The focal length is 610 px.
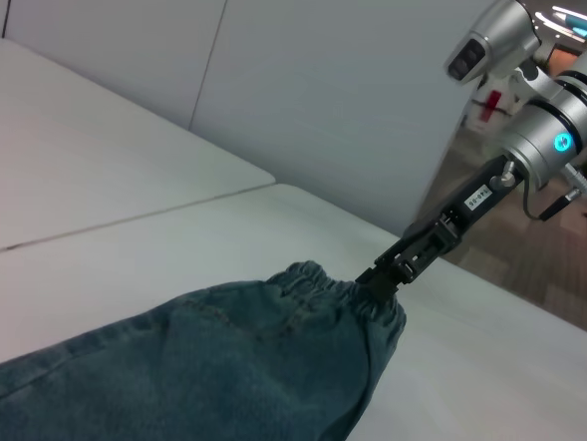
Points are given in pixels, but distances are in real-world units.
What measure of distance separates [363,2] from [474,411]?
21.13 inches

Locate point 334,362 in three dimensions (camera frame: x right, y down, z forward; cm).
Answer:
(2.9, 10.0, 42.7)

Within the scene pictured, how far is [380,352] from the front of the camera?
458 millimetres

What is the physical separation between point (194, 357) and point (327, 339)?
0.345ft

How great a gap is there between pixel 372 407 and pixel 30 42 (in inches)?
33.87

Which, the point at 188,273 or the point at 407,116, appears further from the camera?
the point at 407,116

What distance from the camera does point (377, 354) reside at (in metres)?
0.45

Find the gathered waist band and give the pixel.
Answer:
(319, 280)

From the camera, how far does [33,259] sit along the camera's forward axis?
0.45 meters

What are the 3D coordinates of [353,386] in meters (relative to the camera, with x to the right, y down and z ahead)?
(0.040, 0.112, 0.410)

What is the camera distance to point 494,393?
513 millimetres

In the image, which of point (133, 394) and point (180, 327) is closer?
point (133, 394)

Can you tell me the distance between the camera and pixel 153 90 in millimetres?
938

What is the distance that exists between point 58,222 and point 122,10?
0.52 m

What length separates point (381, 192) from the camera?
834 mm

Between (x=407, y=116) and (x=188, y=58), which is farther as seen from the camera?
(x=188, y=58)

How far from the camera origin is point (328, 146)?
85.0 cm

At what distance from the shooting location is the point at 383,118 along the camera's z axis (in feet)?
2.67
